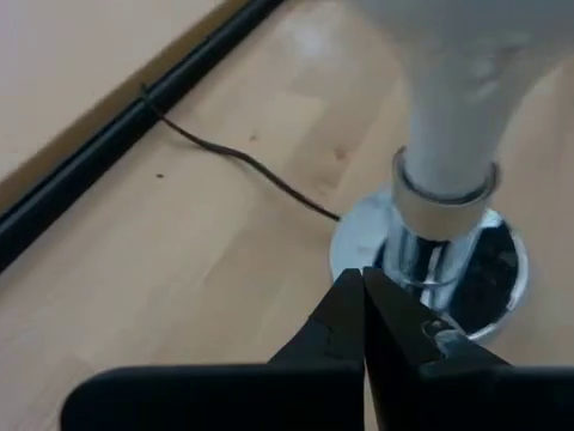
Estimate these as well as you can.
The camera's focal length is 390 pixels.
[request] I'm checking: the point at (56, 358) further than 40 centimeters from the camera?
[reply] No
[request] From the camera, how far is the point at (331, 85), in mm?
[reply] About 331 millimeters.
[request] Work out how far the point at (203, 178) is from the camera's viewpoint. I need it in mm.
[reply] Approximately 285 millimeters.
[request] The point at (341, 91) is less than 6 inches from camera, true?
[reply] No
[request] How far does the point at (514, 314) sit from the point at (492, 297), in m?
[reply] Around 0.015 meters, point to point.
